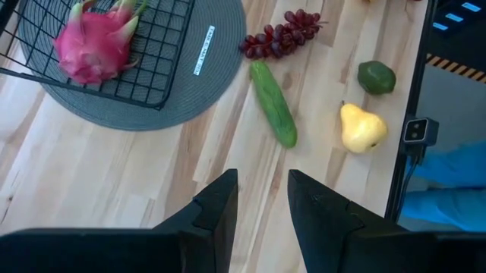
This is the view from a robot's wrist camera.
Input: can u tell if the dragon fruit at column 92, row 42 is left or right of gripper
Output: Left.
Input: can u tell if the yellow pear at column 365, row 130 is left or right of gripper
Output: Right.
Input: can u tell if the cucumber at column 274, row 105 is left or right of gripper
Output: Right.
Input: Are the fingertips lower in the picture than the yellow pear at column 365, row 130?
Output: Yes.
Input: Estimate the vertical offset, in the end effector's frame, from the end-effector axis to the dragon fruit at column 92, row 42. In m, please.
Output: Up by 0.065 metres.
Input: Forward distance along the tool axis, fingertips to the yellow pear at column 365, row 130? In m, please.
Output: 0.282 metres.
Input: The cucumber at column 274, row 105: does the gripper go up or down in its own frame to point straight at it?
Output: Down.
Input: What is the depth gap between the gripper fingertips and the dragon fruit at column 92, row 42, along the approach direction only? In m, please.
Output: 0.252 metres.
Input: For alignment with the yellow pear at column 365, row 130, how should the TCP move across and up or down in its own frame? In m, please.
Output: Right by 0.184 metres, down by 0.066 metres.
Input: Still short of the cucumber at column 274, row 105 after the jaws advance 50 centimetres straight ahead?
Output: No.
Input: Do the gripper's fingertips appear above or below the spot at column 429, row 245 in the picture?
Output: Above.
